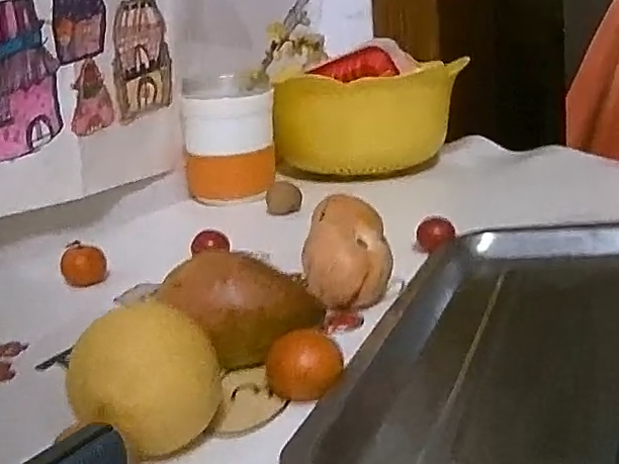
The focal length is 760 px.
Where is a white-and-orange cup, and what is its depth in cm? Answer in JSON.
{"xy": [230, 156], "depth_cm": 63.1}
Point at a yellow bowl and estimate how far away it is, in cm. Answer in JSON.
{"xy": [375, 123], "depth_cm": 66.6}
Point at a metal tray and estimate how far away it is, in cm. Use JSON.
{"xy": [489, 397], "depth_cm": 29.9}
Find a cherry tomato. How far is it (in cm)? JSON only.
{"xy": [438, 233], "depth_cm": 48.5}
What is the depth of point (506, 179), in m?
0.68
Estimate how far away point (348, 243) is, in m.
0.39
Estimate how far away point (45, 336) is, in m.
0.38
